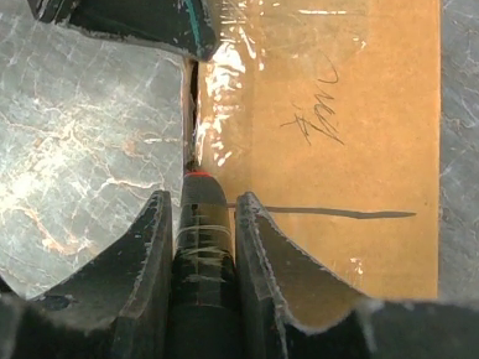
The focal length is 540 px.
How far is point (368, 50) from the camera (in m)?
0.240
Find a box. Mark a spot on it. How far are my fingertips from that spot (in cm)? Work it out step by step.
Where the fingertips would meet: pixel (207, 201), depth ≈ 15.0 cm
Box: pixel (318, 83), depth ≈ 24.1 cm
Ahead = object depth − fingertip depth = 24.1 − 15.0 = 9.1 cm
Right of the fingertips ≈ 4.9 cm
Down from the fingertips ≈ -4.3 cm
Total distance = √(ahead² + right² + down²) = √(9.1² + 4.9² + (-4.3)²) = 11.2 cm
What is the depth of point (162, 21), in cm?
22.0
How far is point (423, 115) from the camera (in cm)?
23.8
